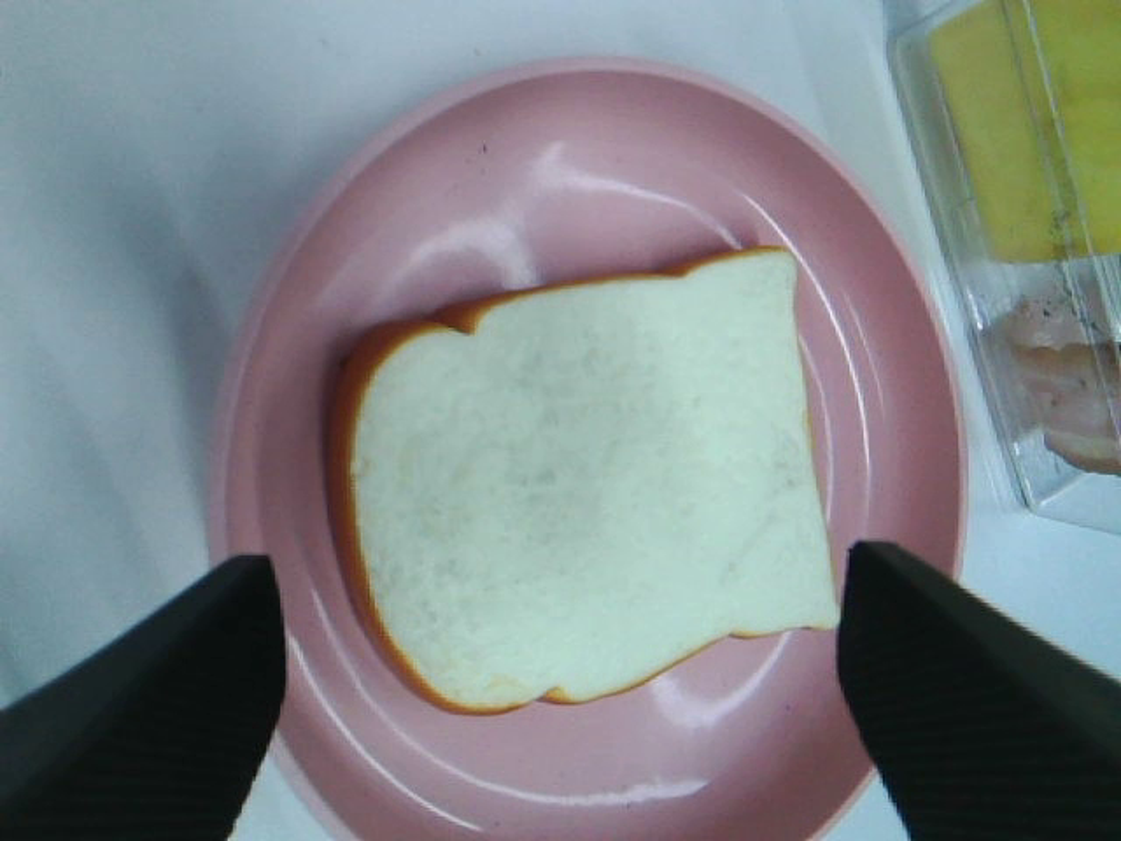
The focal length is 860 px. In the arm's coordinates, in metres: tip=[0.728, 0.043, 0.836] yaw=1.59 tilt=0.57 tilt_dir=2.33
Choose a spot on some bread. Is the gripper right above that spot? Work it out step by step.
Bread: pixel (573, 486)
Spot straight below the gripper: (399, 528)
Gap right in the picture ≈ 0.041 m
Gap up in the picture ≈ 0.008 m
Picture right, in the arm's axes = (cos(yaw), sin(yaw)) = (cos(1.59), sin(1.59)) = (-0.019, 1.000)
Picture up, in the arm's axes = (-sin(yaw), cos(yaw)) = (-1.000, -0.019)
Move = gap right · picture right + gap up · picture up = 0.041 · (-0.019, 1.000) + 0.008 · (-1.000, -0.019) = (-0.009, 0.041) m
New position = tip + move = (0.728, 0.043) + (-0.009, 0.041) = (0.719, 0.084) m
Distance to move = √((-0.009)² + 0.041²) = 0.042 m
Lined up (within 0.02 m)? 0.042 ≥ 0.02, so no
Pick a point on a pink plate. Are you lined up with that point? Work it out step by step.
Pink plate: pixel (554, 170)
Spot straight below the gripper: (399, 528)
Gap right in the picture ≈ 0.044 m
Gap up in the picture ≈ 0.088 m
Picture right, in the arm's axes = (cos(yaw), sin(yaw)) = (cos(1.59), sin(1.59)) = (-0.019, 1.000)
Picture up, in the arm's axes = (-sin(yaw), cos(yaw)) = (-1.000, -0.019)
Move = gap right · picture right + gap up · picture up = 0.044 · (-0.019, 1.000) + 0.088 · (-1.000, -0.019) = (-0.089, 0.042) m
New position = tip + move = (0.728, 0.043) + (-0.089, 0.042) = (0.639, 0.085) m
Distance to move = √((-0.089)² + 0.042²) = 0.098 m
Lined up (within 0.02 m)? 0.098 ≥ 0.02, so no
